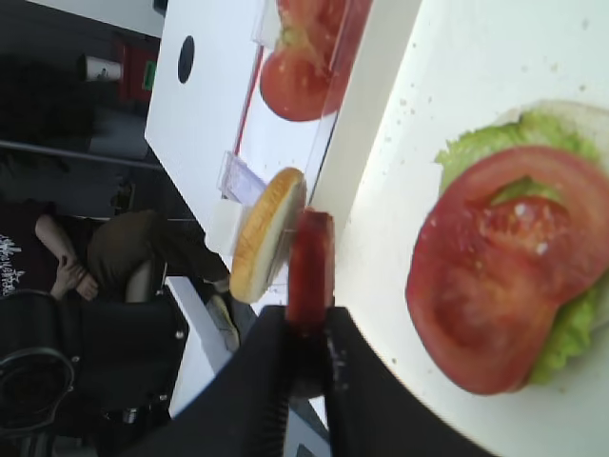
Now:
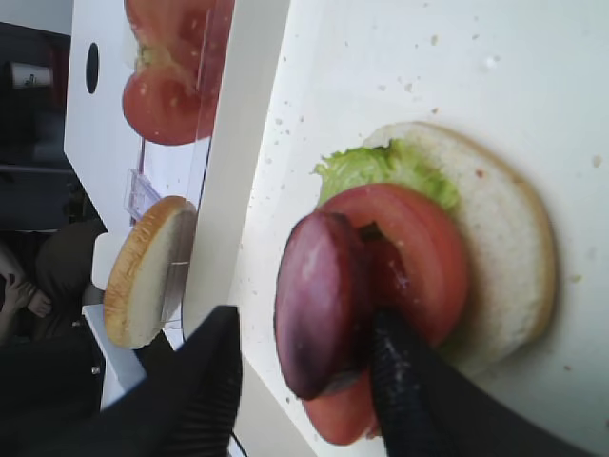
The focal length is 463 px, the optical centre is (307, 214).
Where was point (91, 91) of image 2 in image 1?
[183, 81]
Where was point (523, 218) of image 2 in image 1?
out of view
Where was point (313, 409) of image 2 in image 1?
[447, 352]
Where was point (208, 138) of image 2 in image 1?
[334, 114]
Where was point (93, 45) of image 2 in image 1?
[189, 37]
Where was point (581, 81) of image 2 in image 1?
out of view
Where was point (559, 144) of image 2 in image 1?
out of view
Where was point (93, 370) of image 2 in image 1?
[178, 335]
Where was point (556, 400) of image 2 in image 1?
out of view
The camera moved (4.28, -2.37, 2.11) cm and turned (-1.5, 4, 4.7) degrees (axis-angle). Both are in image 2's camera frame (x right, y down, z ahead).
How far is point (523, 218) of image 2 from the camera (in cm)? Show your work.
Same point in image 1: out of view, so can't triangulate
Depth by eye ≈ 11.7 cm
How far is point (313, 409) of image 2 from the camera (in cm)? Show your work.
Same point in image 1: (447, 352)
Lens distortion: small
Without the rotation = (447, 352) rotated by (1.5, -4, -4.7) degrees = (422, 326)
Parallax in x = 422 - 313 = 109 px
Pixels from centre = 422 - 307 = 115 px
Depth = (focal length · move right - pixels from centre · move ahead) / parallax = (463 · 4.28 - 115 · 2.11) / 109 = (1981.64 - 242.65) / 109 = 1738.99 / 109 = 16.0 cm
